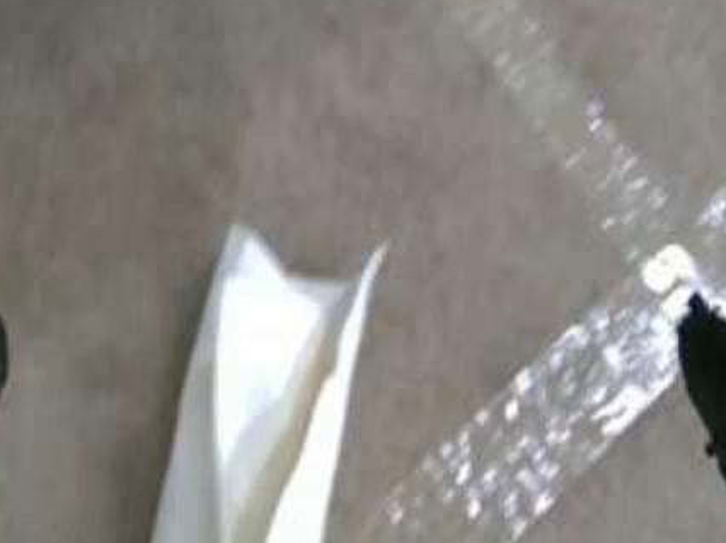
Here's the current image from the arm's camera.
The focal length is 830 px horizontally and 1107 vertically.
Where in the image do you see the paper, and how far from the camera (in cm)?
(x=265, y=533), 27.5 centimeters

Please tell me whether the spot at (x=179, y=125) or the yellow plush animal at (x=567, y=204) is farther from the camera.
not in the image

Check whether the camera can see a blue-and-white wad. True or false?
false

